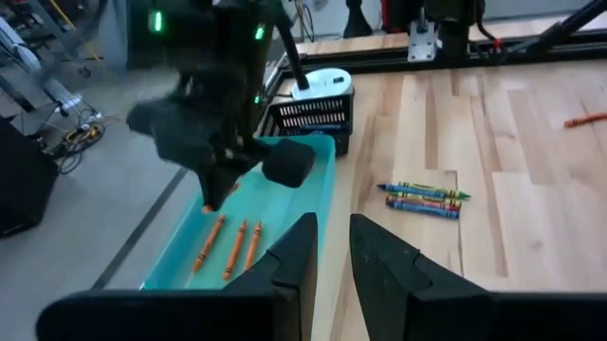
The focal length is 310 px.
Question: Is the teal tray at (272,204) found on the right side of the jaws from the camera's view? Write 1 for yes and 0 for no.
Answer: 0

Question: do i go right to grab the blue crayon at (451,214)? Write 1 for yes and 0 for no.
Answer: 1

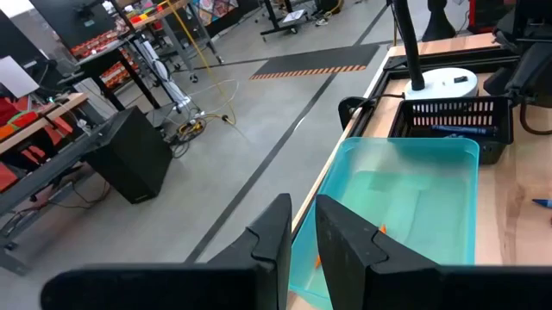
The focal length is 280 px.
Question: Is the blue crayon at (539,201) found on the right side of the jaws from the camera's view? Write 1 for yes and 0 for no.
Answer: 1

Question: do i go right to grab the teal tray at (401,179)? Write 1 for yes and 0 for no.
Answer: 1

